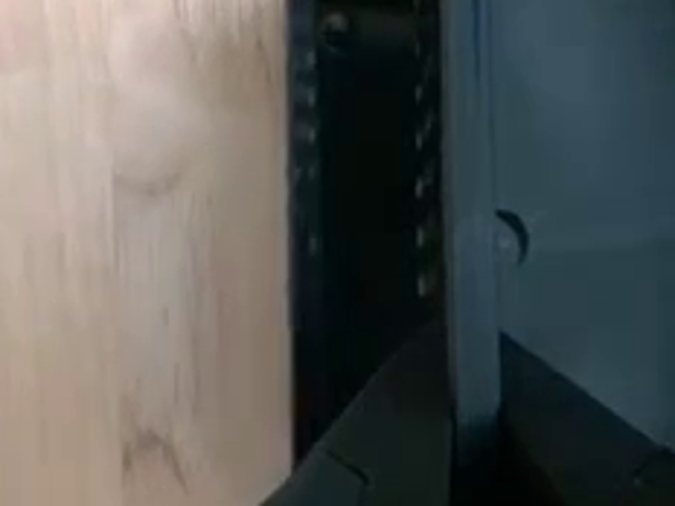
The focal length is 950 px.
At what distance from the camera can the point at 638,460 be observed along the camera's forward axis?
0.072 metres

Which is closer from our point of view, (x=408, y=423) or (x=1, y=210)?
(x=408, y=423)

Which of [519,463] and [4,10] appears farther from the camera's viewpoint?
[4,10]

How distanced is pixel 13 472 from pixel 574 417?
118mm

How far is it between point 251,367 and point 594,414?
10.8cm

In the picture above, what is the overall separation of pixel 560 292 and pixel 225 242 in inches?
2.49

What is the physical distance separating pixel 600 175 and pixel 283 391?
7.2cm

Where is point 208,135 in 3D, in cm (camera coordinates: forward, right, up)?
(18.2, -2.5, 2.3)

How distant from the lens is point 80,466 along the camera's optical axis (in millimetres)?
171

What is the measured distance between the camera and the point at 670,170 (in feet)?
0.586

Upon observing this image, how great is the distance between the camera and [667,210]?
178mm

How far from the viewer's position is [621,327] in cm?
17.3

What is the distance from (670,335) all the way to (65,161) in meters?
0.116

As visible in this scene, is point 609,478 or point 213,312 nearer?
point 609,478

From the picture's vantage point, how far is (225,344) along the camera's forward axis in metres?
0.181

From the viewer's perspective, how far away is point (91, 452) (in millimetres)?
172

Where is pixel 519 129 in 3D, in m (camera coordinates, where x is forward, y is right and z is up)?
(0.171, 0.033, 0.023)

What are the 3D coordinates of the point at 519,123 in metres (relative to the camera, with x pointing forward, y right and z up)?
(0.171, 0.033, 0.024)

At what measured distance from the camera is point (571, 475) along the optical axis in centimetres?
7.1

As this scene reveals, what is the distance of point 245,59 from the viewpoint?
0.186 meters
